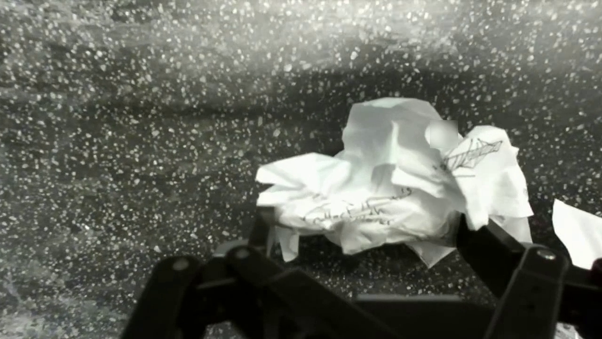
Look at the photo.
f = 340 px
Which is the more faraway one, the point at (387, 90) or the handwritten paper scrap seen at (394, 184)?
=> The point at (387, 90).
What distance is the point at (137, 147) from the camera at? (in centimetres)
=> 18.4 centimetres.
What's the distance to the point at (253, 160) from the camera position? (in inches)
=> 7.1 inches.
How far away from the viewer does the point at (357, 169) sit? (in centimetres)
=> 14.4 centimetres.
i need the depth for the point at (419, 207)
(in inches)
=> 5.4 inches.
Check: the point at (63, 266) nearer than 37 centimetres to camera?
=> Yes.
